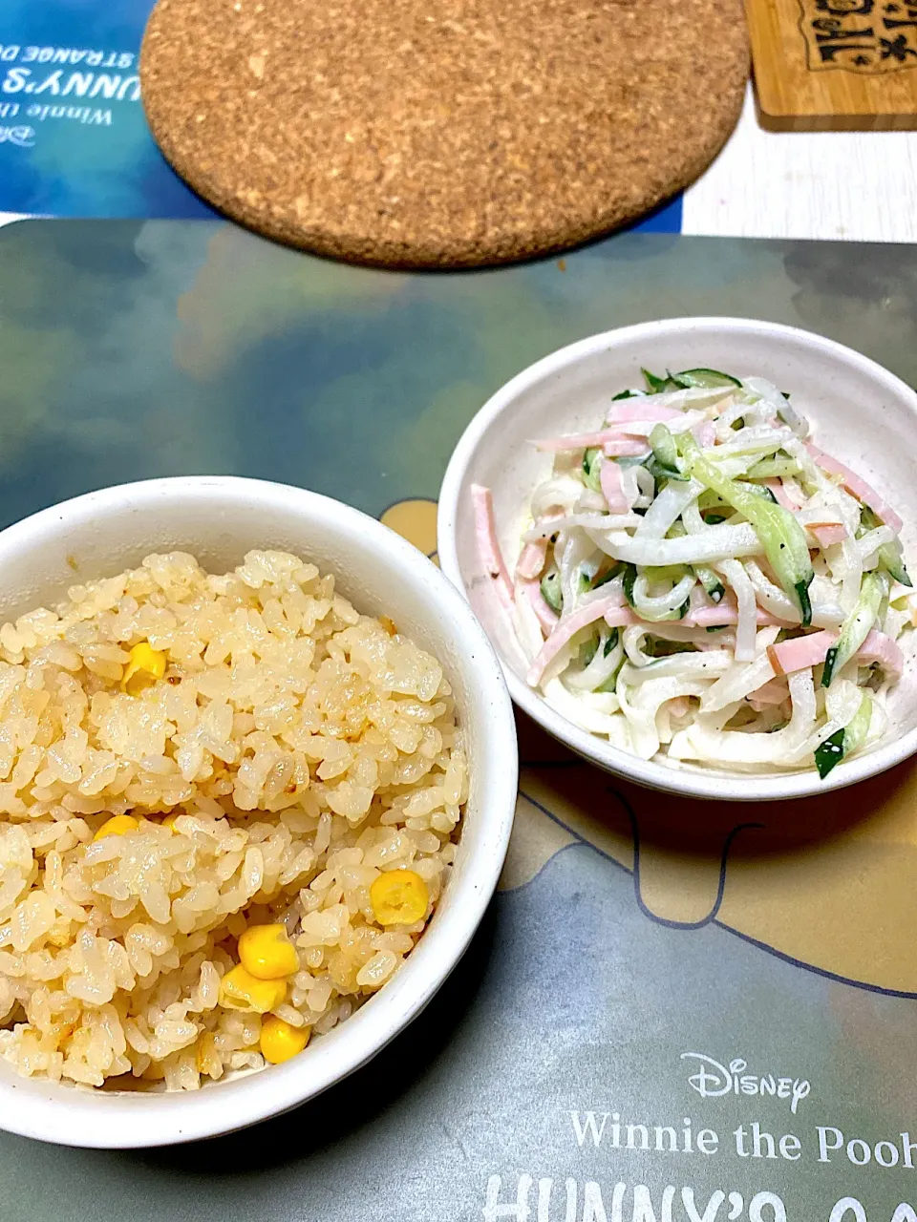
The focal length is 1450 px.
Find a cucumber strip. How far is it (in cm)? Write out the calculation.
Pixel: (764, 526)
Edges: (686, 432), (811, 621)
Span in the image = √((811 - 686)² + (621 - 432)²) = 227 px
True span ≈ 4.9 cm
Distance = focal length × true span / span in the image = 1450 × 4.9 / 227 = 31.3 cm
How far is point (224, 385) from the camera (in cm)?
39.7
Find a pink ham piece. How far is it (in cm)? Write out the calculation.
Pixel: (821, 648)
Edges: (768, 653), (902, 653)
Span in the image = 902 - 768 = 134 px
True span ≈ 2.8 cm
Distance = focal length × true span / span in the image = 1450 × 2.8 / 134 = 30.3 cm
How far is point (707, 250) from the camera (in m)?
0.42
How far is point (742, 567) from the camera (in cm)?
31.2
